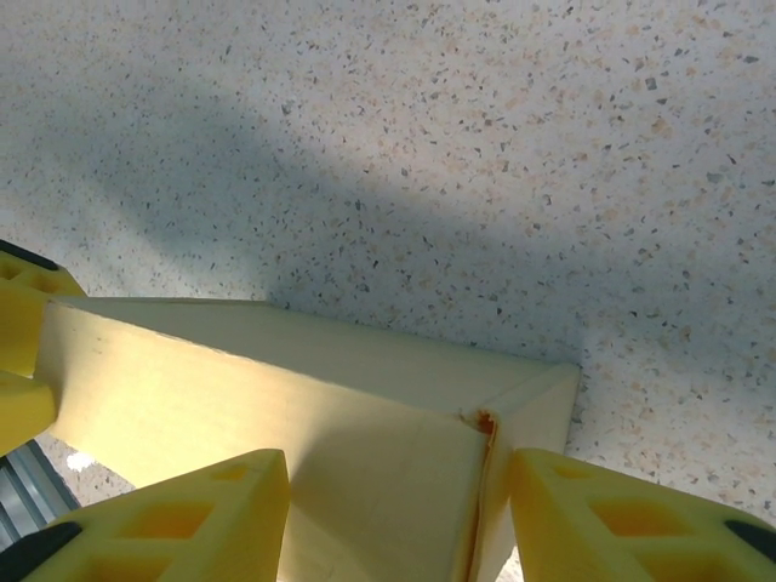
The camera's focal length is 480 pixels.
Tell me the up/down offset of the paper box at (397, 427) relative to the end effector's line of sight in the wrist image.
1.2 centimeters up.
